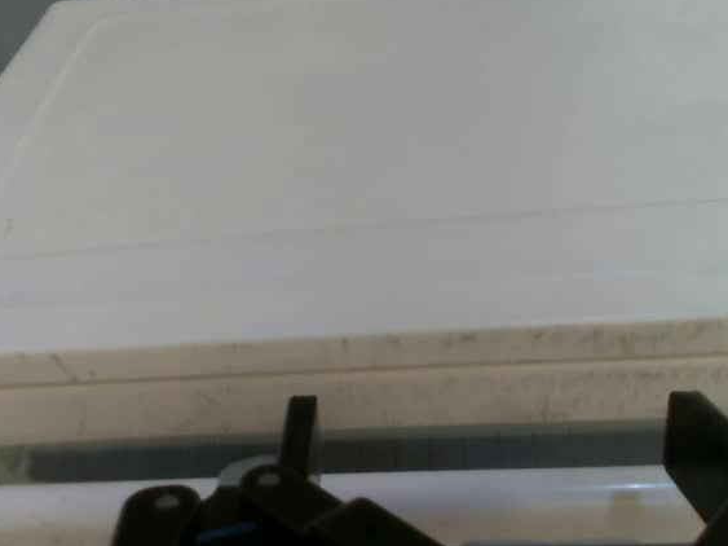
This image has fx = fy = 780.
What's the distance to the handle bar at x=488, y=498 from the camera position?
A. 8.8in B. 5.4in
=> A.
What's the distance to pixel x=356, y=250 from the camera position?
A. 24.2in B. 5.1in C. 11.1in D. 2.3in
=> C.
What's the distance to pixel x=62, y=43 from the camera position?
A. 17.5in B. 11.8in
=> A.
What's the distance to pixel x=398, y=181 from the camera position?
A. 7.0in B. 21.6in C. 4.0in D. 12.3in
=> D.
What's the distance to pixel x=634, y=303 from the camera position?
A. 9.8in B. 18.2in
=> A.
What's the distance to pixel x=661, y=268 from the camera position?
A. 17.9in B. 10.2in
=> B.
